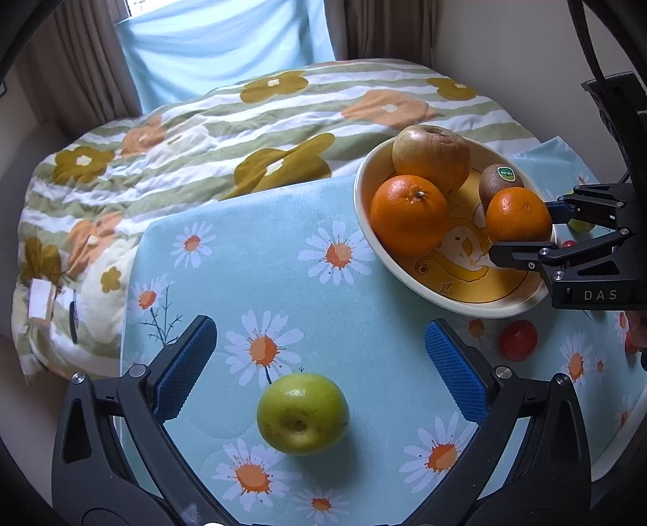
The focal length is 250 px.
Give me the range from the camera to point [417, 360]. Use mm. Approximately 153 millimetres
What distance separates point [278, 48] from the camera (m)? Approximately 1.02 metres
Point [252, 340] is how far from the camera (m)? Approximately 0.17 metres
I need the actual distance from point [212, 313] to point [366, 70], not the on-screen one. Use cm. Approximately 105 centimetres
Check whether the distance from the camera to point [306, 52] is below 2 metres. Yes
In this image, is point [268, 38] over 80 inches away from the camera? No
